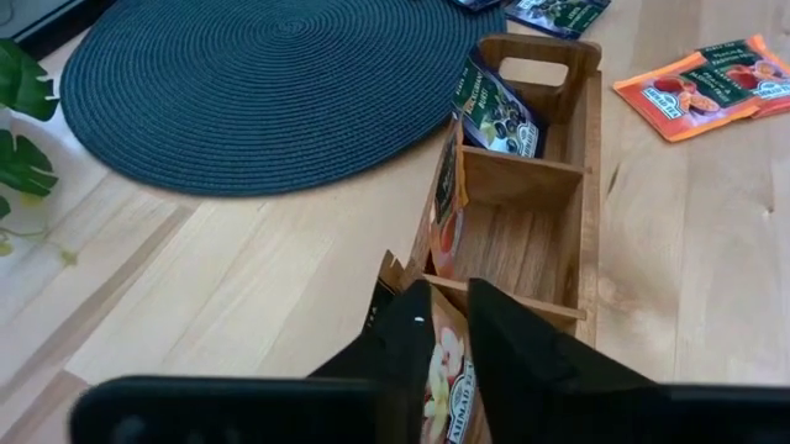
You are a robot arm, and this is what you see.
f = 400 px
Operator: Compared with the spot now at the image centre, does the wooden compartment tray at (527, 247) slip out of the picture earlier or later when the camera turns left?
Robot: earlier
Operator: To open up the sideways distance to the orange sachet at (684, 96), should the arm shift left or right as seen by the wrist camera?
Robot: left
